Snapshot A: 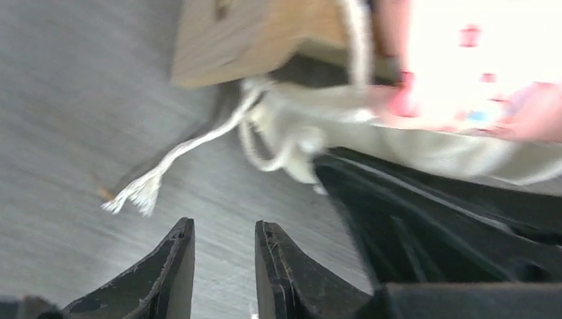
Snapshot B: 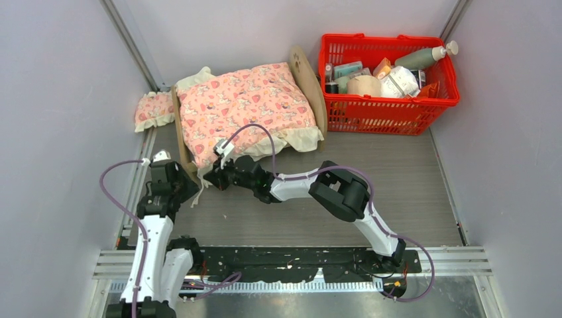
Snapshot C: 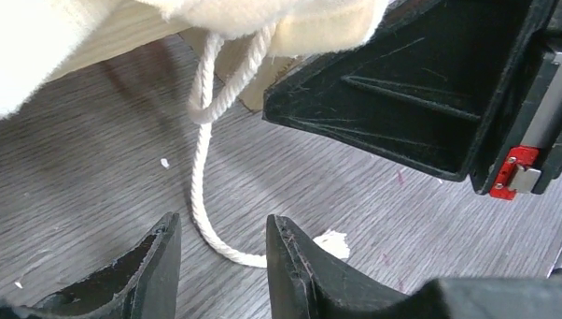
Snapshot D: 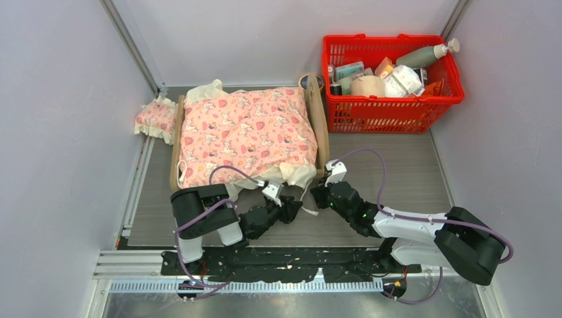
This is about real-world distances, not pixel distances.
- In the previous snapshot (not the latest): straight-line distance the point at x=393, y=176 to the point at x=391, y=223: 0.04 meters.
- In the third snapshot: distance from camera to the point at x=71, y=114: 0.18 meters.
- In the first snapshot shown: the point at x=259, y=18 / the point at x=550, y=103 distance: 0.10 meters.
